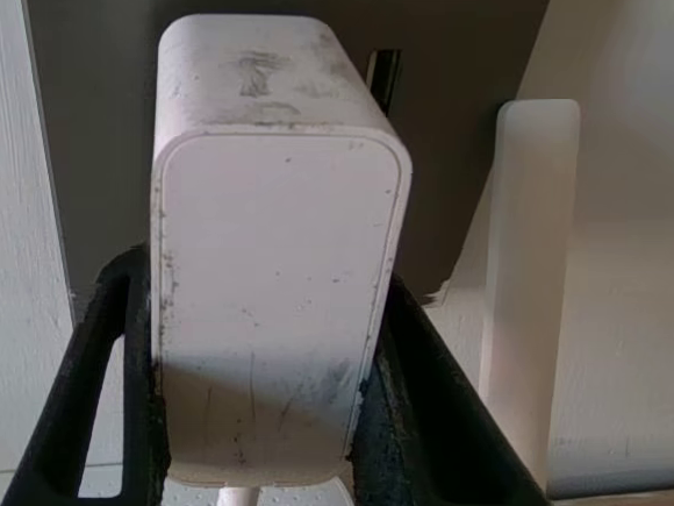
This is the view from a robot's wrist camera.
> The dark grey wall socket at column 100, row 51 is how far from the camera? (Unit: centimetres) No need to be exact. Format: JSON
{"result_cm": 13}
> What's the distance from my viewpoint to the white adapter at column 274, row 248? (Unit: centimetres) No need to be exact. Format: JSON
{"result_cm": 9}
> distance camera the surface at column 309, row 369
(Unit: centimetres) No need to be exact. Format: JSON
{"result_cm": 10}
